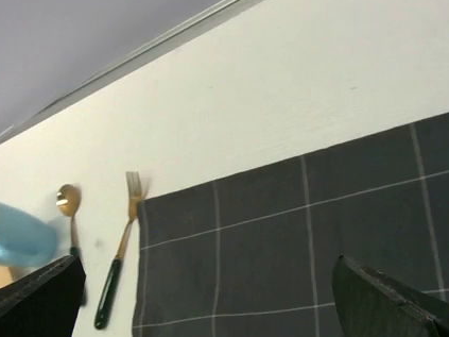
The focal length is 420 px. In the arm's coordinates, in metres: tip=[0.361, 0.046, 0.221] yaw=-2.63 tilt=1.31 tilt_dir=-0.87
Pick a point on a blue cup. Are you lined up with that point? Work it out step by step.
Blue cup: pixel (0, 234)
Where the gripper would land, going straight down: (374, 324)
Gap right in the image: about -0.405 m
Gap up in the image: about 0.125 m
Image right, in the arm's axes = (cos(yaw), sin(yaw)) = (cos(-2.63), sin(-2.63)) = (-0.872, -0.490)
Image up, in the arm's axes = (-sin(yaw), cos(yaw)) = (0.490, -0.872)
Move = gap right * image right + gap up * image up = -0.405 * (-0.872, -0.490) + 0.125 * (0.490, -0.872) = (0.414, 0.089) m
New position = tip + move = (0.361, 0.046) + (0.414, 0.089) = (0.775, 0.135) m
Distance to move = sqrt(0.414^2 + 0.089^2) = 0.423 m
Lined up (within 0.02 m)? 0.423 >= 0.02, so no
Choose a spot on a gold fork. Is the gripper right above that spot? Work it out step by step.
Gold fork: pixel (106, 302)
Where the gripper would land, going straight down: (374, 324)
Gap right in the image: about -0.297 m
Gap up in the image: about 0.044 m
Image right, in the arm's axes = (cos(yaw), sin(yaw)) = (cos(-2.63), sin(-2.63)) = (-0.872, -0.490)
Image up, in the arm's axes = (-sin(yaw), cos(yaw)) = (0.490, -0.872)
Move = gap right * image right + gap up * image up = -0.297 * (-0.872, -0.490) + 0.044 * (0.490, -0.872) = (0.281, 0.107) m
New position = tip + move = (0.361, 0.046) + (0.281, 0.107) = (0.642, 0.153) m
Distance to move = sqrt(0.281^2 + 0.107^2) = 0.301 m
Lined up (within 0.02 m)? 0.301 >= 0.02, so no
